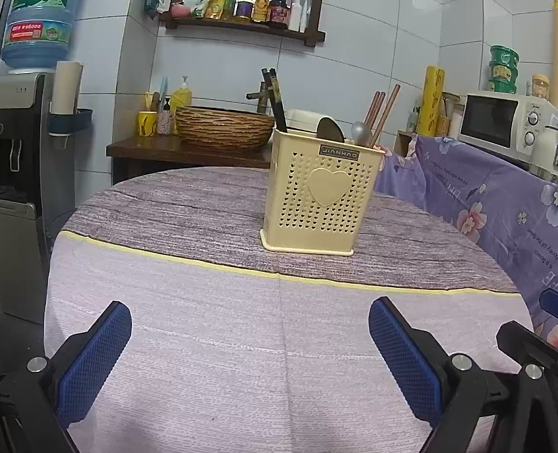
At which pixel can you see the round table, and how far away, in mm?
[201, 328], 239 mm

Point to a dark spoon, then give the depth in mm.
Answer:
(329, 130), 385 mm

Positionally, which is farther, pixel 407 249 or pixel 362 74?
pixel 362 74

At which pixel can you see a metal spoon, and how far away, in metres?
[361, 130], 0.399 metres

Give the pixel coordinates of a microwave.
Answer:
(499, 118)

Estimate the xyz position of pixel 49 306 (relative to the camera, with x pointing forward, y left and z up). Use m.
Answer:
(0.208, 0.212, -0.078)

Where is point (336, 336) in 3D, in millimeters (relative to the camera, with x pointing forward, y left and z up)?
(260, -55, -103)

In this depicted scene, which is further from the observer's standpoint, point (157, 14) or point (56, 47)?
point (157, 14)

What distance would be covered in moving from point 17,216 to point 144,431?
94.8 cm

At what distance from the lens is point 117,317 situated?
3.67 inches

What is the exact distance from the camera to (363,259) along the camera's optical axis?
41.8cm

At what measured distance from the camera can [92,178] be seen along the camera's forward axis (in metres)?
0.952

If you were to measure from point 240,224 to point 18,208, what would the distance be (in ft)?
2.619

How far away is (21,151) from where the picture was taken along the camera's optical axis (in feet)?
2.044

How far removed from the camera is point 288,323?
26.7 cm

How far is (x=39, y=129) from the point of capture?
63.0 centimetres

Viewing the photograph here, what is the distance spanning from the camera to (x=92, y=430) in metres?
0.124

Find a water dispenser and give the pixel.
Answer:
[17,164]

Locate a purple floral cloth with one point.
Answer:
[515,221]

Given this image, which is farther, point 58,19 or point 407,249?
point 58,19

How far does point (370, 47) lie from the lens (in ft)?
4.132

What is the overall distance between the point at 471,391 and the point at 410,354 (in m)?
0.027

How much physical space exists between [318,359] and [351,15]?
154.0cm
